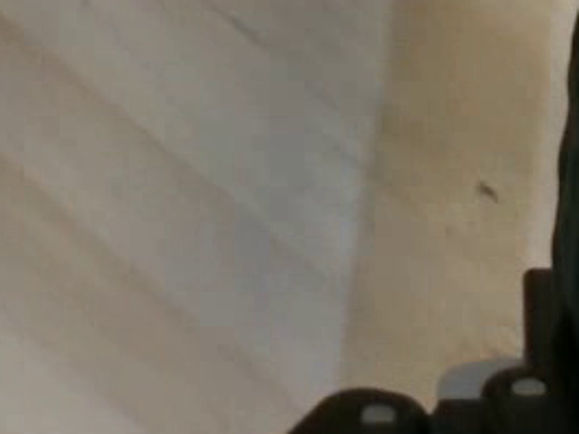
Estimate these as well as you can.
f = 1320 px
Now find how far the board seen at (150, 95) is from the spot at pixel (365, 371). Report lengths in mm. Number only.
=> 77
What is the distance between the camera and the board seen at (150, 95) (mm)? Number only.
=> 294
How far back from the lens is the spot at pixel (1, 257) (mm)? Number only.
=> 288
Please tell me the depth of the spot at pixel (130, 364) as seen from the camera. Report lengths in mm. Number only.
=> 282
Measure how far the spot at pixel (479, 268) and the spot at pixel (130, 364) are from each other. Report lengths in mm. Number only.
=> 76
